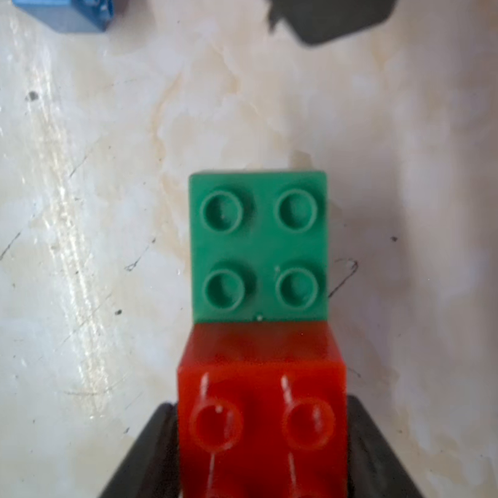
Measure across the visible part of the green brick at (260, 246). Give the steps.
True size ≈ 3.3 cm
Endpoints: (190, 248), (328, 245)
Apparent size = √((328 − 190)² + (248 − 245)²) = 138 px
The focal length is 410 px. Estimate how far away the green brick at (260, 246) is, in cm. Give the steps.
Distance from the camera = focal length × true size / apparent size = 410 × 3.3 / 138 = 9.8 cm
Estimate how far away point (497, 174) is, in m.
0.178
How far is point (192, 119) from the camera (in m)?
0.169
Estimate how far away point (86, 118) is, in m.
0.167
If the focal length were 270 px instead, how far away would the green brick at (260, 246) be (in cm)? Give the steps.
Distance from the camera = focal length × true size / apparent size = 270 × 3.3 / 138 = 6.5 cm
